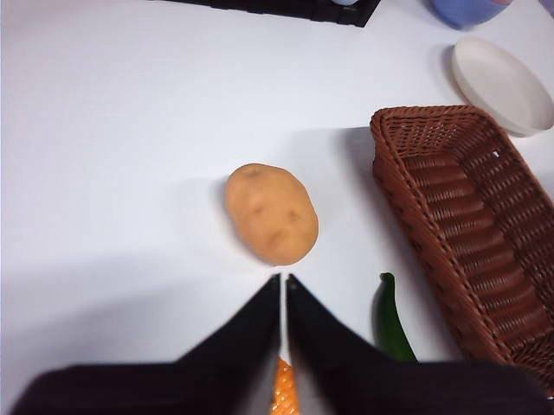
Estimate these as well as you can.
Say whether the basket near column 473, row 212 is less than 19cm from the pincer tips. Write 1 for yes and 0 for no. 0
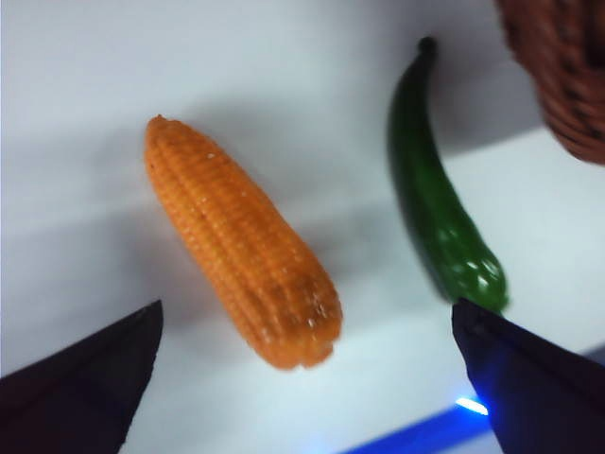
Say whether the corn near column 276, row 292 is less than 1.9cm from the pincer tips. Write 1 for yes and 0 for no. 0
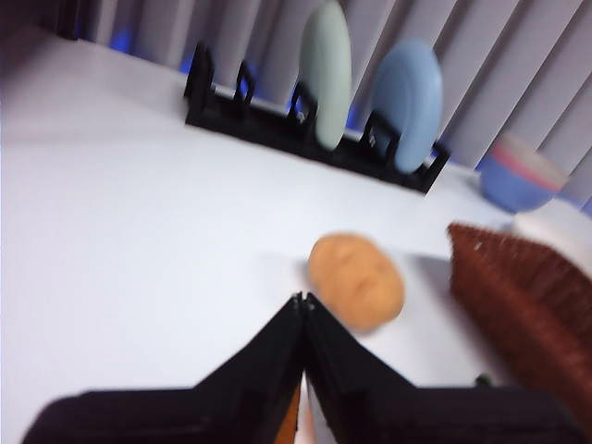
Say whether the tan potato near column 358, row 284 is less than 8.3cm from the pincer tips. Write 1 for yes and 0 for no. 0
